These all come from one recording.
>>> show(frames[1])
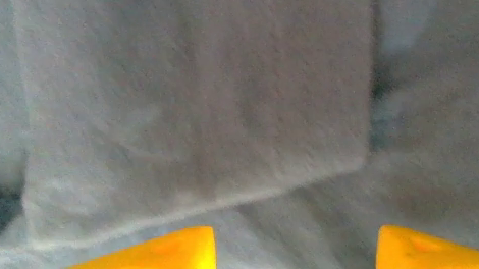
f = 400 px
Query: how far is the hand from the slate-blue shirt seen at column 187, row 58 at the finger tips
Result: 5.2 cm
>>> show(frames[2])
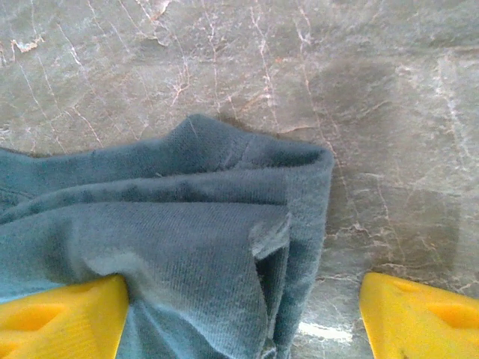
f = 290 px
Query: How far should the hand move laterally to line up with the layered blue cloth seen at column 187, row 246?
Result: left: 1.5 cm
